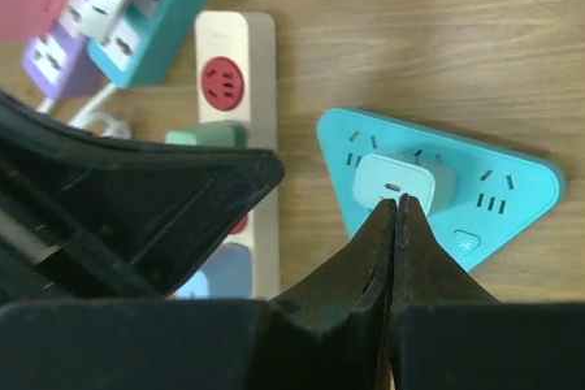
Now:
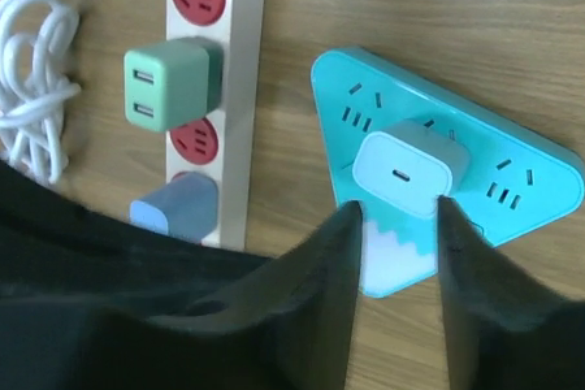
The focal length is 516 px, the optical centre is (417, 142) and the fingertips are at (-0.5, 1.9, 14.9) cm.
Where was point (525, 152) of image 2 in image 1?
[503, 161]
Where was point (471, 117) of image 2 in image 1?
[451, 140]
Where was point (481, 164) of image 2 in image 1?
[467, 178]
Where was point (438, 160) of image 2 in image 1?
[421, 168]
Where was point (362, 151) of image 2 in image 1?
[358, 173]
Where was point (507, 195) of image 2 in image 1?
[494, 202]
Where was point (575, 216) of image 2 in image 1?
[566, 219]
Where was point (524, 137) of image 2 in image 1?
[500, 149]
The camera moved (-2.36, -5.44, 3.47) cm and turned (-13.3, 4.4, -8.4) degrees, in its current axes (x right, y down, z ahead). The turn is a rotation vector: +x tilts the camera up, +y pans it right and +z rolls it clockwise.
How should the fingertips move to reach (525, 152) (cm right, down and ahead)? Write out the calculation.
Same point in image 1: (503, 161)
Lens distortion: small
With the camera's turn undone = (503, 161) rotated by (13.3, -4.4, 8.4) degrees = (469, 50)
Shift in y = 50 - 152 = -102 px
Pixels from centre = 50 - 142 = -92 px
Depth = (focal length * move down - pixels from centre * move ahead) / shift = (516 * (-5.44) - (-92) * 3.47) / (-102) = (-2807.04 - (-319.24)) / (-102) = -2487.8 / (-102) = 24.4 cm
Right of the camera = (x - centre x) * depth / focal length = (525 - 417) * 24.4 / 516 = 5.1 cm
Down from the camera = (y - centre y) * depth / focal length = (152 - 142) * 24.4 / 516 = 0.5 cm
Offset = (right, down, depth) - fingertips = (5.1, 0.5, 24.4) - (-0.5, 1.9, 14.9) = (5.6, -1.4, 9.5) cm
Is that point where the fingertips would close? no
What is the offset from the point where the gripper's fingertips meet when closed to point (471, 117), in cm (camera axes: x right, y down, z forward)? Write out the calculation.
Same point in image 1: (451, 140)
Lens distortion: small
With the camera's turn undone = (451, 140) rotated by (13.3, -4.4, 8.4) degrees = (421, 21)
Shift in y = 21 - 117 = -96 px
Pixels from centre = 21 - 142 = -121 px
Depth = (focal length * move down - pixels from centre * move ahead) / shift = (516 * (-5.44) - (-121) * 3.47) / (-96) = (-2807.04 - (-419.87)) / (-96) = -2387.17 / (-96) = 24.9 cm
Right of the camera = (x - centre x) * depth / focal length = (471 - 417) * 24.9 / 516 = 2.6 cm
Down from the camera = (y - centre y) * depth / focal length = (117 - 142) * 24.9 / 516 = -1.2 cm
Offset = (right, down, depth) - fingertips = (2.6, -1.2, 24.9) - (-0.5, 1.9, 14.9) = (3.1, -3.1, 10.0) cm
Is that point where the fingertips would close? no
